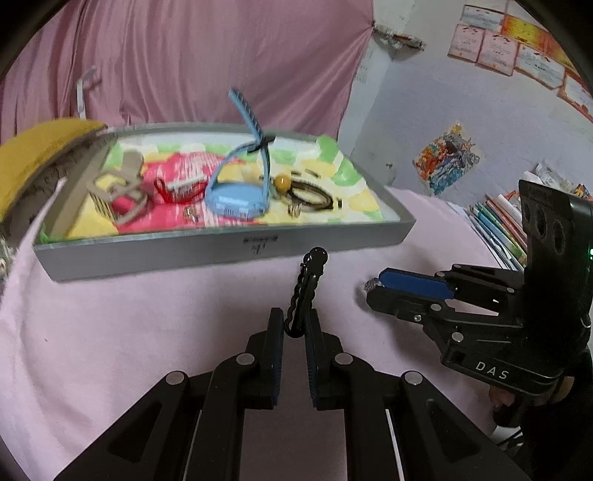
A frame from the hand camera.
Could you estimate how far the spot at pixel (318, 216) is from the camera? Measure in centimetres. It's about 22.8 centimeters away.
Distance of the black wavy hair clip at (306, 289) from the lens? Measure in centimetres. 13.3 centimeters from the camera.
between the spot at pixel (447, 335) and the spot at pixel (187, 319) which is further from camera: The spot at pixel (187, 319) lies farther out.
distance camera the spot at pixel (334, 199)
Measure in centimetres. Depth: 26.6 centimeters.
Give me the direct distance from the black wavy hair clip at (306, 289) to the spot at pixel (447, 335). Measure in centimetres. 8.6 centimeters
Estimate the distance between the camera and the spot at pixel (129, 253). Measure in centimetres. 11.2 centimeters or so.
